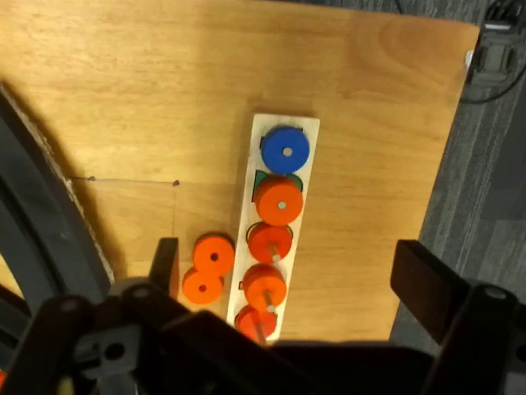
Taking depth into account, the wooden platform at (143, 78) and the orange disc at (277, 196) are 13.6 centimetres apart.
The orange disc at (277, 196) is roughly 3.8 centimetres across.
